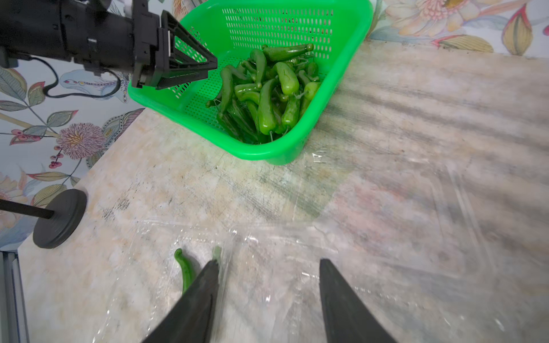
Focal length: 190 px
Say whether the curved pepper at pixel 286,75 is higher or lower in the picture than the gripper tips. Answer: higher
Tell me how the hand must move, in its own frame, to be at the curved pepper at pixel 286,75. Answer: right by 2.2 cm; up by 7.3 cm; forward by 20.5 cm
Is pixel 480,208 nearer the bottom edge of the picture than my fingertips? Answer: no
